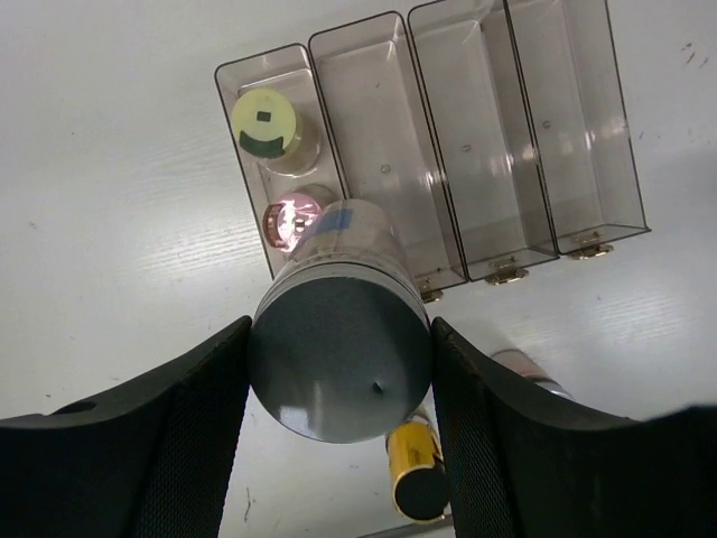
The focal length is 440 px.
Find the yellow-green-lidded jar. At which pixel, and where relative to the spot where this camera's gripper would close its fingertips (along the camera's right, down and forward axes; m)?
(268, 122), offset (-0.057, -0.122, 0.158)

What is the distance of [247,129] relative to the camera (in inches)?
12.15

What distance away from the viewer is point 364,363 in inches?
5.17

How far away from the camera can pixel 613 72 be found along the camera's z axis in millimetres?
411

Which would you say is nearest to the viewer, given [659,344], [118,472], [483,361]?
[118,472]

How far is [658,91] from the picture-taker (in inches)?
16.29

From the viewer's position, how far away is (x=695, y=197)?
430 mm

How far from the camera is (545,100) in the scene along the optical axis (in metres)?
0.414

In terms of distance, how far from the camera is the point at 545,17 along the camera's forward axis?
40.2cm

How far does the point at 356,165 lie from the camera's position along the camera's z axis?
42.1 cm

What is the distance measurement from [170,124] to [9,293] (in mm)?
235

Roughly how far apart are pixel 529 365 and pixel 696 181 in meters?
0.246

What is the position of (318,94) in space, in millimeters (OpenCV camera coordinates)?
(-34, -154, 379)

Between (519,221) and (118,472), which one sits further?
(519,221)

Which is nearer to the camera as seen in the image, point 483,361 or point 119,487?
point 119,487

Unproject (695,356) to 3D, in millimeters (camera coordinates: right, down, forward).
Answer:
(352, 88, 455)

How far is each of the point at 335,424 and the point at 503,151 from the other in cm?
35.9

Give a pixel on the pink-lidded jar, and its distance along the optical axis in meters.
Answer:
(289, 221), 0.318 meters

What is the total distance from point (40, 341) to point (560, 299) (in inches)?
20.84
